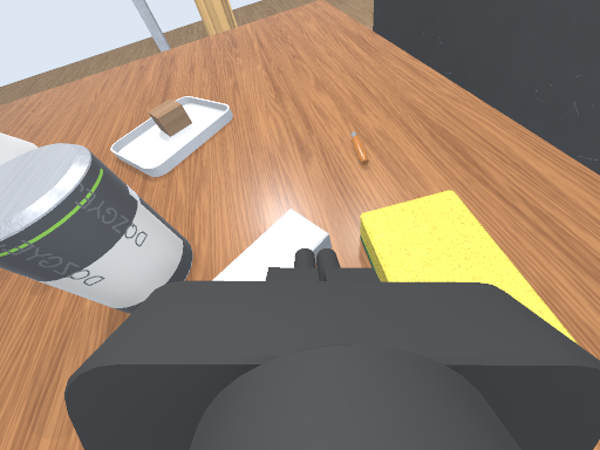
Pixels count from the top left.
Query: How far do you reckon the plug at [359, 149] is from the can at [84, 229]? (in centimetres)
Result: Approx. 22.0 cm
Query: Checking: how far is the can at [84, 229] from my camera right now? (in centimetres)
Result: Approx. 12.5 cm
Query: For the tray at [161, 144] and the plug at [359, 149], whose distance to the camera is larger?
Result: The tray
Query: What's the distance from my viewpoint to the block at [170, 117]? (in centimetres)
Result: Approx. 32.8 cm
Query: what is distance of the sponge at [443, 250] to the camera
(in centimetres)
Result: Approx. 14.1 cm
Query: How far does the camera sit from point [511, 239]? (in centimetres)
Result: Approx. 16.8 cm
